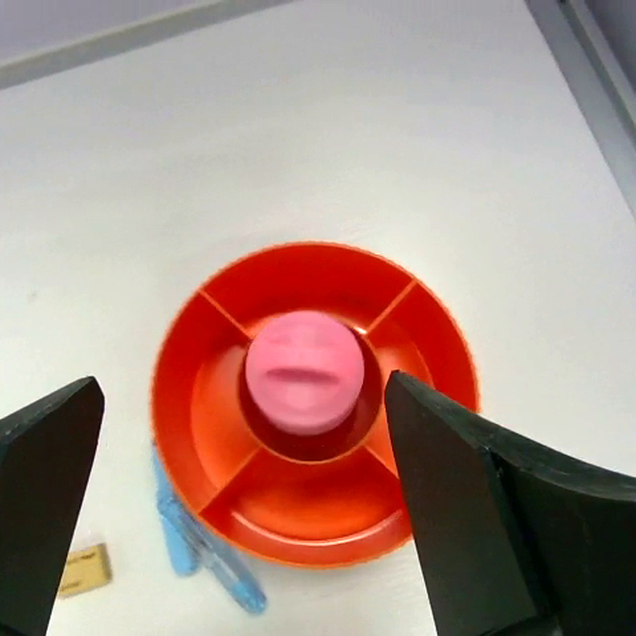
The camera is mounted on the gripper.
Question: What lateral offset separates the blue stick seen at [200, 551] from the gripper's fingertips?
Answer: 0.030 m left

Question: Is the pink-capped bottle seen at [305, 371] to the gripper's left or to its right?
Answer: right

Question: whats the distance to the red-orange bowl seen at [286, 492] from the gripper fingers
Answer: 0.115 m

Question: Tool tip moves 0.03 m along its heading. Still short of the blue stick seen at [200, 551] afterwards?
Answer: no

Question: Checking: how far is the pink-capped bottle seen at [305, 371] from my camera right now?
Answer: 0.189 m

